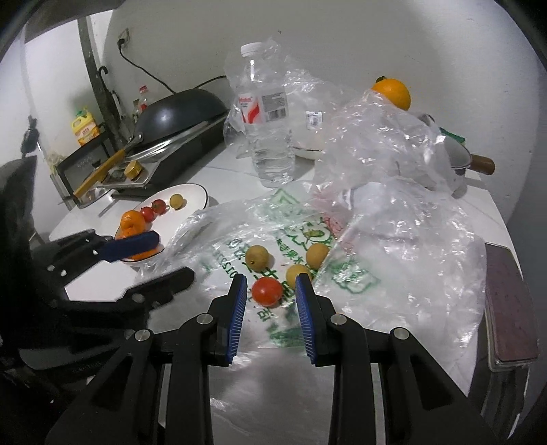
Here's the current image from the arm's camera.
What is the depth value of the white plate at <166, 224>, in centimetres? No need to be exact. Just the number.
31
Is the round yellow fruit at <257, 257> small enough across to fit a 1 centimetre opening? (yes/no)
No
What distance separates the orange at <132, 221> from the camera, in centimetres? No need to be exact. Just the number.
28
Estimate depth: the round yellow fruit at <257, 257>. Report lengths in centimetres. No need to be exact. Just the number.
21
